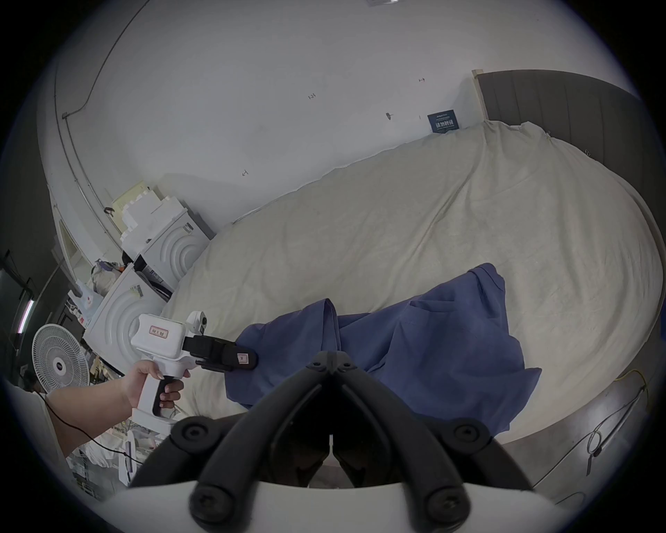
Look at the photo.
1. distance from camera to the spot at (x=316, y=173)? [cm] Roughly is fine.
115 centimetres
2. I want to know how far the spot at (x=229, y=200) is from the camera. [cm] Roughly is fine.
132 centimetres
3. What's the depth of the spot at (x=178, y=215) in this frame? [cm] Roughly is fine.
117 centimetres
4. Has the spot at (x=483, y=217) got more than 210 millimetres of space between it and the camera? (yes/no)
Yes
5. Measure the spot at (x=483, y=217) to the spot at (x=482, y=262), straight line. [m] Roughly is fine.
0.11 metres
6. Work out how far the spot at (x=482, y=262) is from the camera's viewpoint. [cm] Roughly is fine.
25 centimetres
